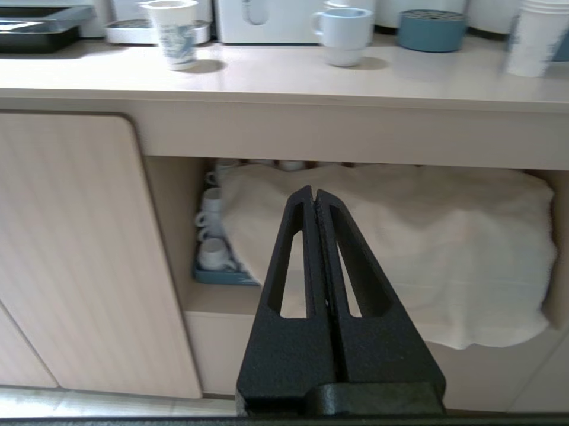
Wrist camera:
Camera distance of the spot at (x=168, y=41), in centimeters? 56.5 centimeters
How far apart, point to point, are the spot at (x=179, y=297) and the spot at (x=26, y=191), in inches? 13.6 inches
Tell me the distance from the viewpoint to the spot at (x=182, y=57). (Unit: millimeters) 586 millimeters
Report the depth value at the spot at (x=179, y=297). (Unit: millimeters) 812 millimeters
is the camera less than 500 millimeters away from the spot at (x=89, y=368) no
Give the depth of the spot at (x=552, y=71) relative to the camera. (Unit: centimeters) 61.0 centimeters
